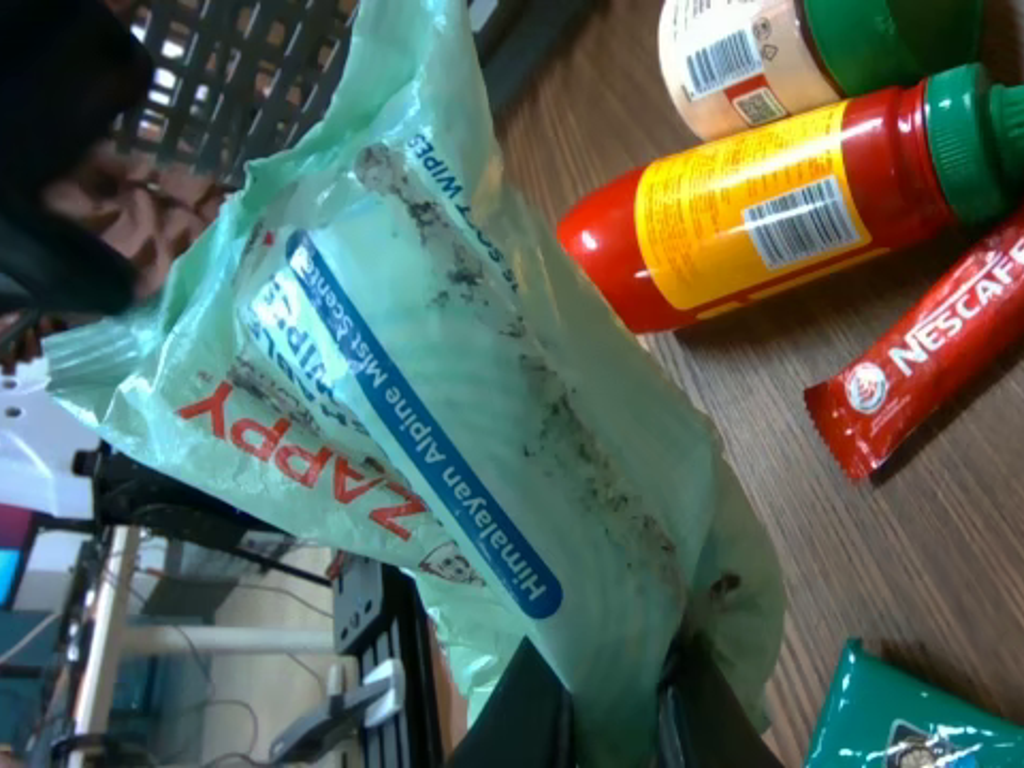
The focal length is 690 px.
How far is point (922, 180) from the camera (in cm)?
18.0
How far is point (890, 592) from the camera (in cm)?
19.5
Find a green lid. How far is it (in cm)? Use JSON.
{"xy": [888, 41], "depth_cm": 18.5}
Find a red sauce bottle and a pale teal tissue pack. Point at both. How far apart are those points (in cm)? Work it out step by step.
Red sauce bottle: pixel (822, 190), depth ~ 19.2 cm
Pale teal tissue pack: pixel (380, 374), depth ~ 7.1 cm
Difference across the image ~ 9.7 cm
Depth difference = 19.2 - 7.1 = 12.1 cm
Straight-line distance = sqrt(difference across the image**2 + depth difference**2) = sqrt(9.7**2 + 12.1**2) = 15.5 cm
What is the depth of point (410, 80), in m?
0.087
